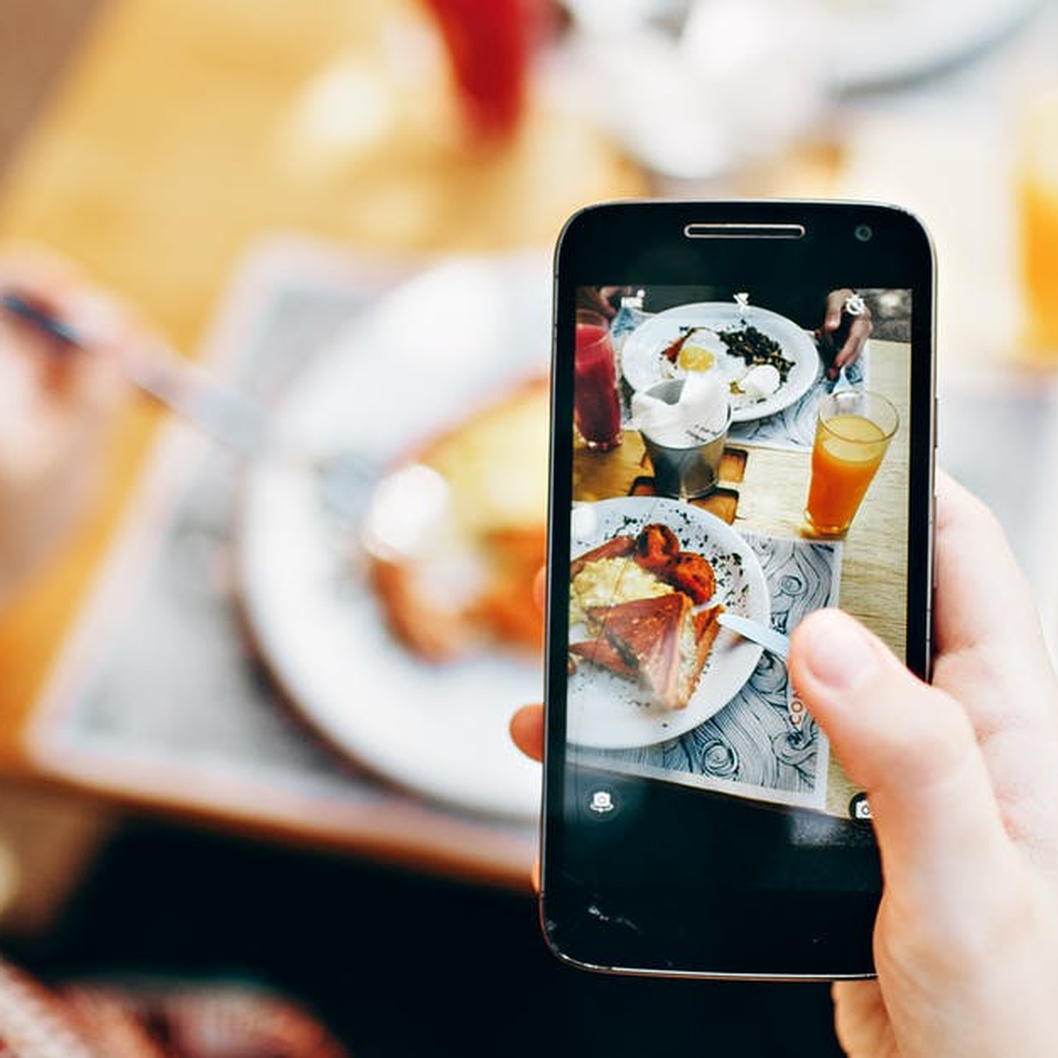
What's the depth of the spot at 780,871 in this frame? 23.2 inches
Say which is more distant from the camera: the spot at 876,542 or the white plate @ 328,566. the white plate @ 328,566
which is nearer, the spot at 900,441 or the spot at 279,36 the spot at 900,441
